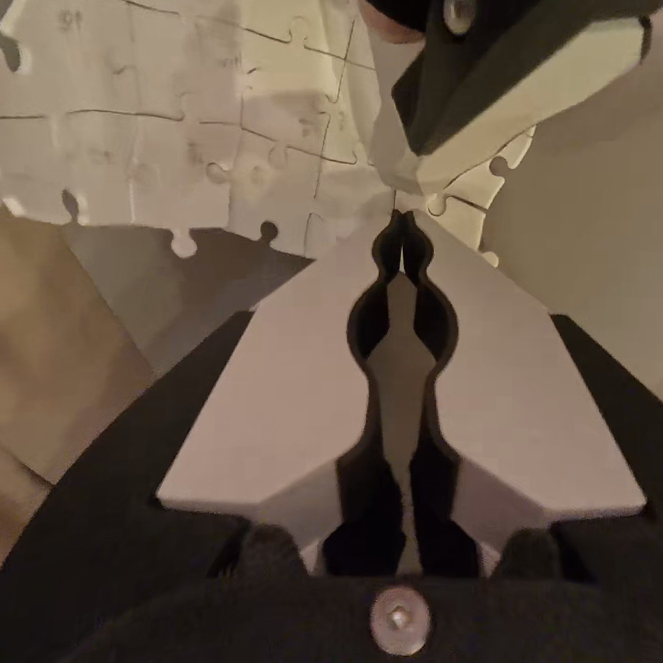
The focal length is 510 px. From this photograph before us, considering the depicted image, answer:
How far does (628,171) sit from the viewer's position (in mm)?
134

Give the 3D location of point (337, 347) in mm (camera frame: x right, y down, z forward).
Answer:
(2, 2, 89)

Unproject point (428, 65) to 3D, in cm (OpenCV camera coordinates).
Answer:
(1.4, -3.7, 6.6)

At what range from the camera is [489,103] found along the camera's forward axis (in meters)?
0.069

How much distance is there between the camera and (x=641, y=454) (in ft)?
0.221

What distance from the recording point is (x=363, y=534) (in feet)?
0.535

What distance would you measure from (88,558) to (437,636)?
1.57 inches

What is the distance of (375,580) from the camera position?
0.184ft

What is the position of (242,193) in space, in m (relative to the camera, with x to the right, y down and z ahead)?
(-0.023, -0.040, 0.146)

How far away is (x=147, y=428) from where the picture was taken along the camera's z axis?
7.9 centimetres

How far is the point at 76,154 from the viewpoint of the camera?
0.119 meters

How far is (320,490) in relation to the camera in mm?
71

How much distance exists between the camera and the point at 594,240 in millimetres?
139
